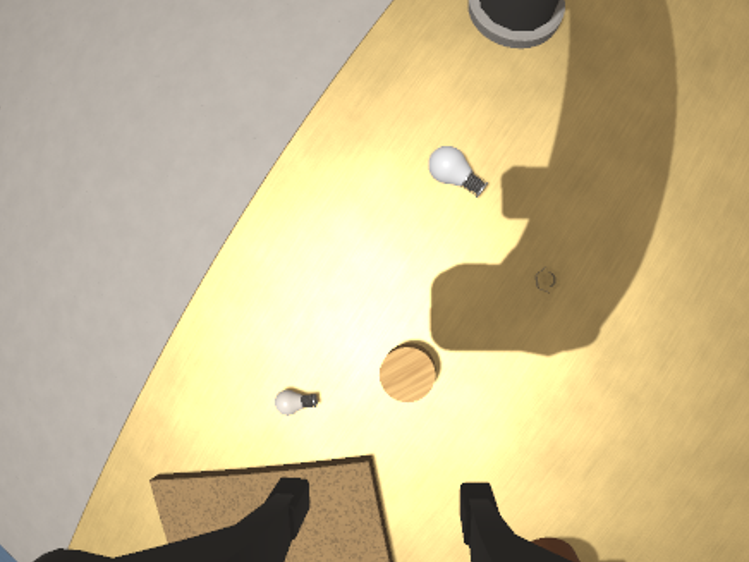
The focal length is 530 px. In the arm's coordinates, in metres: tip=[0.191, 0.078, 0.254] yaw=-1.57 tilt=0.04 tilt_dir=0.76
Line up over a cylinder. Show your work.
Cylinder: at (407, 372)
Going straight down, the gripper lands at: (416, 363)
Error right in the picture ≈ -0.007 m
Error up in the picture ≈ -0.007 m
Picture right, in the arm's axes = (cos(yaw), sin(yaw)) = (cos(-1.57), sin(-1.57)) = (0.001, -1.000)
Picture up, in the arm's axes = (-sin(yaw), cos(yaw)) = (1.000, 0.001)
Move = error right × picture right + error up × picture up = -0.007 × (0.001, -1.000) + (-0.007) × (1.000, 0.001) = (-0.007, 0.007) m
Goal = tip + move = (0.191, 0.078) + (-0.007, 0.007) = (0.184, 0.085) m
Length of the move = √((-0.007)² + 0.007²) = 0.010 m
Lined up already (within 0.02 m)? 0.010 < 0.02, so yes
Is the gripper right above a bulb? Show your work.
Bulb: at (294, 403)
Going straight down, the gripper lands at: (416, 363)
Error right in the picture ≈ -0.105 m
Error up in the picture ≈ -0.038 m
Picture right, in the arm's axes = (cos(yaw), sin(yaw)) = (cos(-1.57), sin(-1.57)) = (0.001, -1.000)
Picture up, in the arm's axes = (-sin(yaw), cos(yaw)) = (1.000, 0.001)
Move = error right × picture right + error up × picture up = -0.105 × (0.001, -1.000) + (-0.038) × (1.000, 0.001) = (-0.038, 0.105) m
Goal = tip + move = (0.191, 0.078) + (-0.038, 0.105) = (0.153, 0.183) m
Length of the move = √((-0.038)² + 0.105²) = 0.112 m
Lined up (within 0.02 m)? 0.112 ≥ 0.02, so no
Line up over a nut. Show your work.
Nut: at (555, 279)
Going straight down, the gripper lands at: (416, 363)
Error right in the picture ≈ 0.117 m
Error up in the picture ≈ 0.069 m
Picture right, in the arm's axes = (cos(yaw), sin(yaw)) = (cos(-1.57), sin(-1.57)) = (0.001, -1.000)
Picture up, in the arm's axes = (-sin(yaw), cos(yaw)) = (1.000, 0.001)
Move = error right × picture right + error up × picture up = 0.117 × (0.001, -1.000) + 0.069 × (1.000, 0.001) = (0.069, -0.117) m
Goal = tip + move = (0.191, 0.078) + (0.069, -0.117) = (0.260, -0.039) m
Length of the move = √(0.069² + (-0.117)²) = 0.136 m
Lined up already (within 0.02 m)? 0.136 ≥ 0.02, so no
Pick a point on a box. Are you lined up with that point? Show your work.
Box: at (330, 528)
Going straight down, the gripper lands at: (416, 363)
Error right in the picture ≈ -0.076 m
Error up in the picture ≈ -0.155 m
Picture right, in the arm's axes = (cos(yaw), sin(yaw)) = (cos(-1.57), sin(-1.57)) = (0.001, -1.000)
Picture up, in the arm's axes = (-sin(yaw), cos(yaw)) = (1.000, 0.001)
Move = error right × picture right + error up × picture up = -0.076 × (0.001, -1.000) + (-0.155) × (1.000, 0.001) = (-0.155, 0.076) m
Goal = tip + move = (0.191, 0.078) + (-0.155, 0.076) = (0.036, 0.154) m
Length of the move = √((-0.155)² + 0.076²) = 0.173 m
Lined up (within 0.02 m)? 0.173 ≥ 0.02, so no
